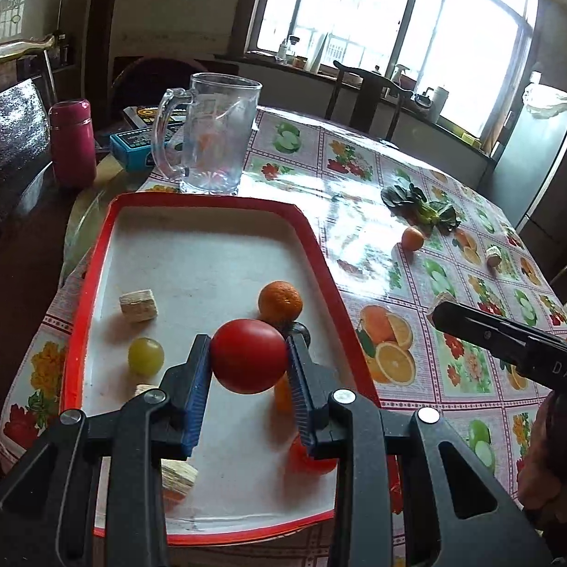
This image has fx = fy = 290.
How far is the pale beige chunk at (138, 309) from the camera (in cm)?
21.8
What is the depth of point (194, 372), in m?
0.093
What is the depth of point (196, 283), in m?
0.253
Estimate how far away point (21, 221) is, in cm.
30.6
